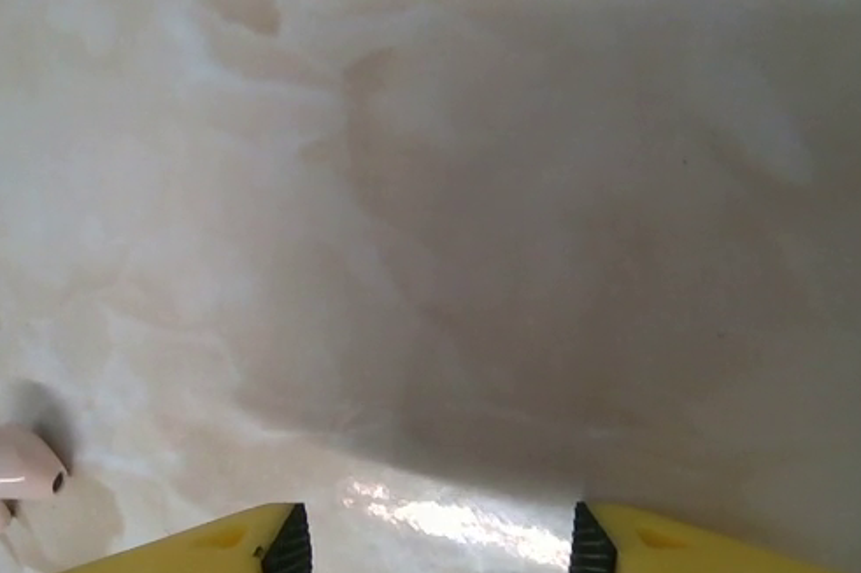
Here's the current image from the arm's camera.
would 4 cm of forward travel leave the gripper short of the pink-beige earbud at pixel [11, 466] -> no
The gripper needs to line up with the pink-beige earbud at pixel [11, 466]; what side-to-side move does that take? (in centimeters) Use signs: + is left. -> 7.8
